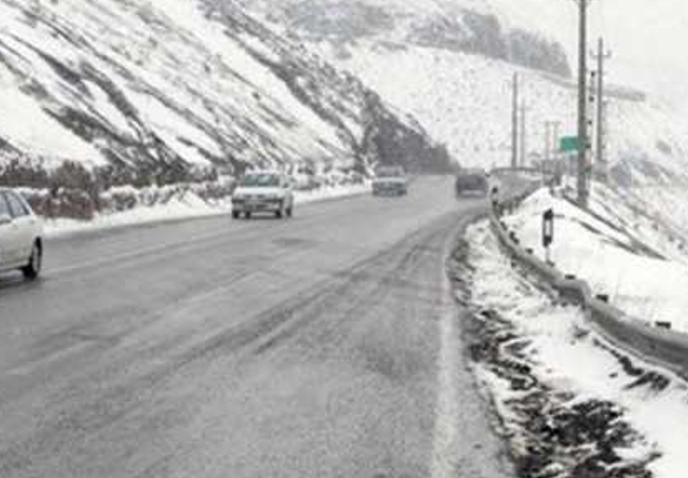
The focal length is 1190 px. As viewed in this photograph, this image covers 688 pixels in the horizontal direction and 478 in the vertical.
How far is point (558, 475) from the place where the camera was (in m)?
6.86

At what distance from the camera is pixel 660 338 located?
915 centimetres

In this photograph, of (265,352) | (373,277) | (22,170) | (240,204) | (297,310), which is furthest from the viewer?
(240,204)

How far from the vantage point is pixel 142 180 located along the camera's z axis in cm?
4120

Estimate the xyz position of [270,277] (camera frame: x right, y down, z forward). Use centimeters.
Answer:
(-110, 58, 1795)

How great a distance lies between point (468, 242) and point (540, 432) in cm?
1940

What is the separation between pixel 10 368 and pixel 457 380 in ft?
11.9

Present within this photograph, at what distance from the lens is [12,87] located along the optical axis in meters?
41.8

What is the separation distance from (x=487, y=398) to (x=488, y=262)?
42.7ft

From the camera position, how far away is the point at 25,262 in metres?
17.7

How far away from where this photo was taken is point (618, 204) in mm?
69109

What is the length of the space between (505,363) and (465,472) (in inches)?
162

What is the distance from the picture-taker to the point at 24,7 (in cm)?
5309

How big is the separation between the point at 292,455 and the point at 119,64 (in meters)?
50.9

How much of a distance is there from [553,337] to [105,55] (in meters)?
46.7

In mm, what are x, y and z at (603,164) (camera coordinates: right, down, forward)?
(16508, -4790, 77026)

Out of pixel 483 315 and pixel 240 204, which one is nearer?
pixel 483 315

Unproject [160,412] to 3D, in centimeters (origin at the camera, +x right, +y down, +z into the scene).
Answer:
(-124, 118, 808)

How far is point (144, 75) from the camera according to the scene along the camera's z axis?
56945 mm

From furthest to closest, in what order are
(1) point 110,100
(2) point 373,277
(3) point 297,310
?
(1) point 110,100 > (2) point 373,277 > (3) point 297,310

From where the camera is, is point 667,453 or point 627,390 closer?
point 667,453

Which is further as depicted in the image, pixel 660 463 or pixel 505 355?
pixel 505 355

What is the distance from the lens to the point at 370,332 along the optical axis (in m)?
12.4
